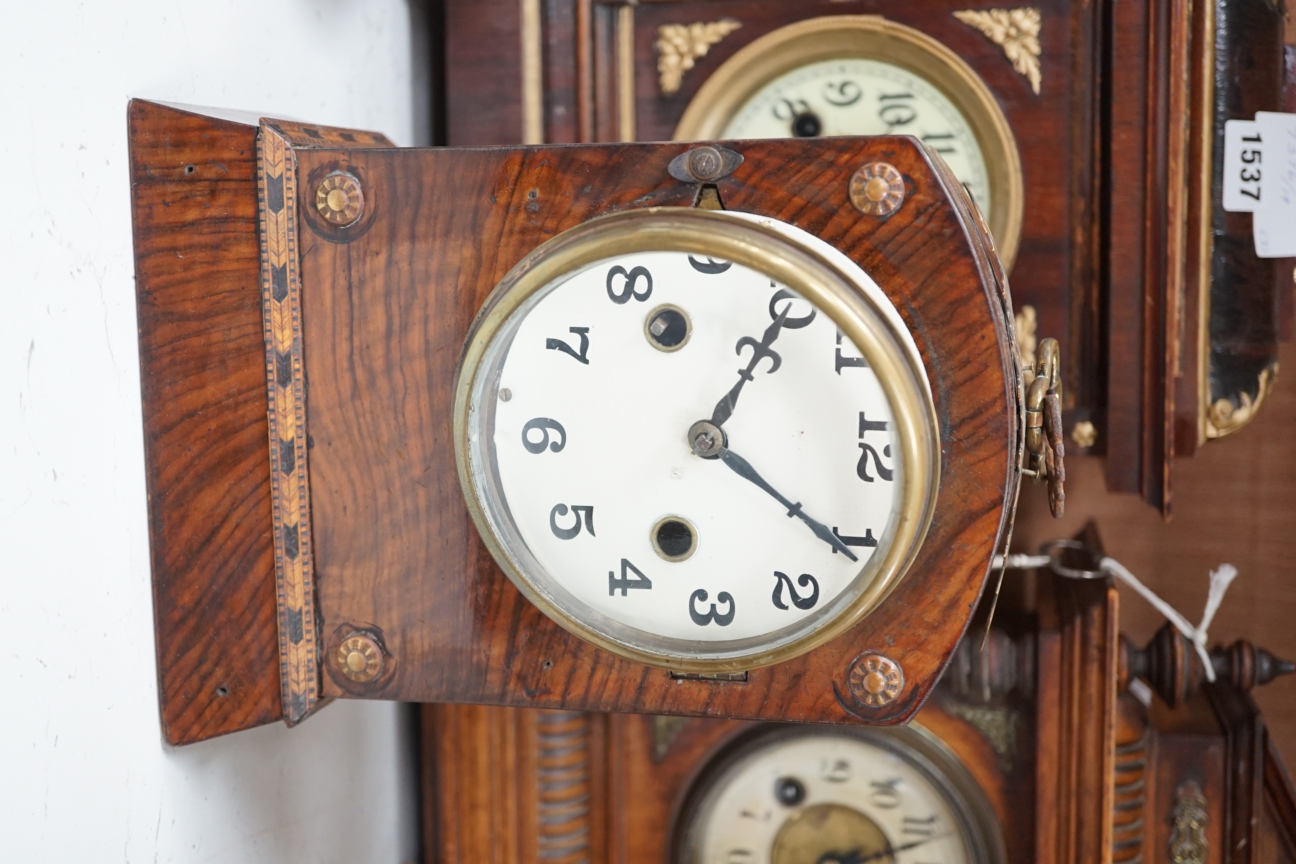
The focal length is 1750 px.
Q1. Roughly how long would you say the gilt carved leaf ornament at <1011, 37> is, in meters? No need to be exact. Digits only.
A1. 0.04

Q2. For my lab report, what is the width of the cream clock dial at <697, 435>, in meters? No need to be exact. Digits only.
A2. 0.16

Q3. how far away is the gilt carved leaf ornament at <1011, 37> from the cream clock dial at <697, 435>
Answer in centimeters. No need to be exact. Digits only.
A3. 32

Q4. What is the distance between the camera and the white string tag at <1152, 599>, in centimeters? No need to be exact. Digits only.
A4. 82

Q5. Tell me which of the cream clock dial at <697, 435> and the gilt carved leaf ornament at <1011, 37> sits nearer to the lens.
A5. cream clock dial

